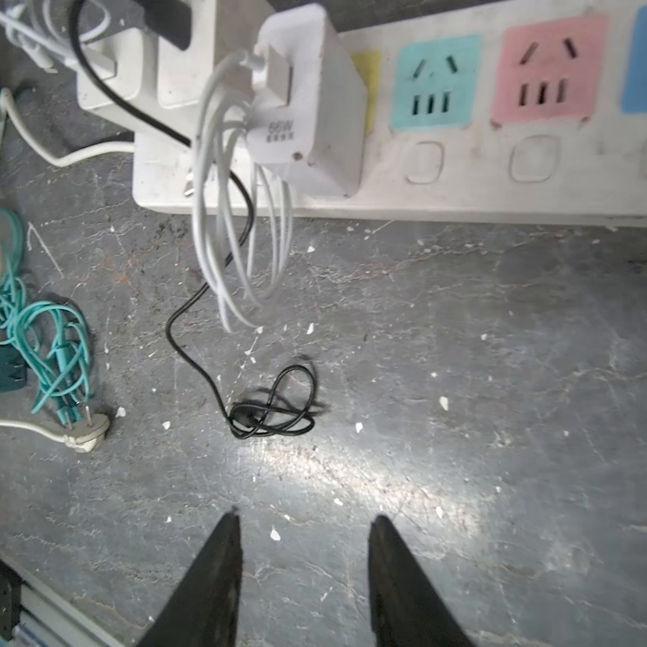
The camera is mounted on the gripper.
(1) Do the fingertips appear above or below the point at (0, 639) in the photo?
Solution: In the photo, the fingertips are above the point at (0, 639).
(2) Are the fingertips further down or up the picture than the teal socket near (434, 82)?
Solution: In the picture, the fingertips appear further down.
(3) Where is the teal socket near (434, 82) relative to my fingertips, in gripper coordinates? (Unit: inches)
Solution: Shift 2.1 inches right, 4.1 inches up and 4.8 inches forward.
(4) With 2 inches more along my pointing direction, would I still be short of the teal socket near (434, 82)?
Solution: yep
